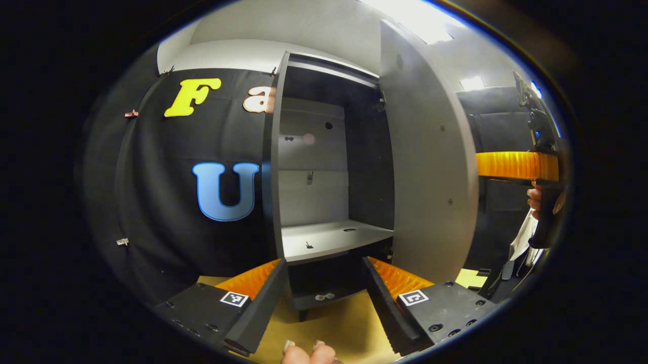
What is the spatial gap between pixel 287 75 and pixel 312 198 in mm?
527

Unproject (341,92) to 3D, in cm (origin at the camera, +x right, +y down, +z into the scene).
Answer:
(7.8, -41.3, 54.5)

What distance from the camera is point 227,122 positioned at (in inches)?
26.49

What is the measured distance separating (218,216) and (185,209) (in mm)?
177

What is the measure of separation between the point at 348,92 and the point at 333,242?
24.30 inches

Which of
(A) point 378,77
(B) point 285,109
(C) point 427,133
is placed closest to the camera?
(C) point 427,133

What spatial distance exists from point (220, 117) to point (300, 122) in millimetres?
444

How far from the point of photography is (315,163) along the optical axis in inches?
25.76

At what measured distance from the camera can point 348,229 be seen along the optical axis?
55.1 cm

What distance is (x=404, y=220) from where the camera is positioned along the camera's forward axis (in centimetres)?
42.7

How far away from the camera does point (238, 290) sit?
0.078 meters

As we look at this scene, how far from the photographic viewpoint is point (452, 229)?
287mm

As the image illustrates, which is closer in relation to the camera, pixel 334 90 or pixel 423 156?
pixel 423 156

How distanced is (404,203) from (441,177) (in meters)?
0.148

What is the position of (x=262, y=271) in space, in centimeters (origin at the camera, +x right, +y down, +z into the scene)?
(-5.2, 8.7, 11.6)

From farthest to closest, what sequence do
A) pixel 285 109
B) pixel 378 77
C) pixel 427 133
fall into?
1. pixel 285 109
2. pixel 378 77
3. pixel 427 133

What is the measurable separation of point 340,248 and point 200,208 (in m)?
0.643

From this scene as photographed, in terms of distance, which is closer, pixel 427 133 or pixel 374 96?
pixel 427 133

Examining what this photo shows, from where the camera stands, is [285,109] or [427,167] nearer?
[427,167]

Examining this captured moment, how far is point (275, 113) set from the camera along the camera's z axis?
0.300 metres

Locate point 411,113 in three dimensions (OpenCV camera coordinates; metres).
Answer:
(0.260, -0.234, 0.380)

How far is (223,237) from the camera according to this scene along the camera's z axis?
632 millimetres

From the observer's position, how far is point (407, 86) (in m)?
0.363
